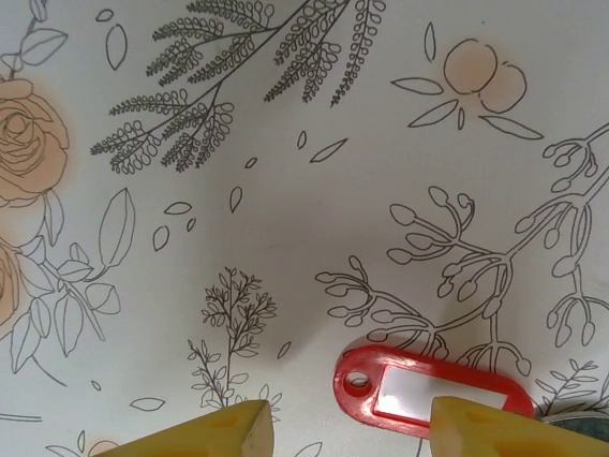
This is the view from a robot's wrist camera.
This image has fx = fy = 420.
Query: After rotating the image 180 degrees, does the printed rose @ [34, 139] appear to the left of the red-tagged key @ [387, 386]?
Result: no
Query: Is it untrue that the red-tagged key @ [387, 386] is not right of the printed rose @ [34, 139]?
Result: yes
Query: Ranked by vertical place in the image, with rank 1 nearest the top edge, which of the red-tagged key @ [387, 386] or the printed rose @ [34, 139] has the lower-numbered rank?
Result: the printed rose
